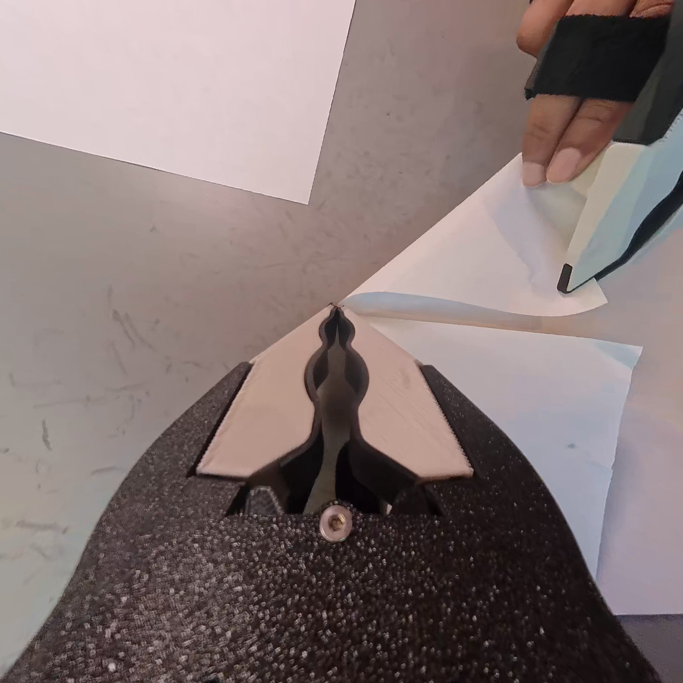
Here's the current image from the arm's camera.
Tell me how far into the scene pixel (87, 441) sits, measured from the camera. -> It's roughly 0.133 meters from the lens.
Would you say pixel (607, 249) or pixel (192, 606) is farther from the camera? -> pixel (607, 249)
camera to pixel (547, 111) distance pls -> Depth: 0.126 meters.
How far into the scene is pixel (523, 588), counting from the camera? -> It's about 0.044 meters away.
Give me the depth of pixel (372, 351). -> Depth: 0.104 meters.
depth from camera for pixel (215, 475) -> Roughly 0.064 meters.
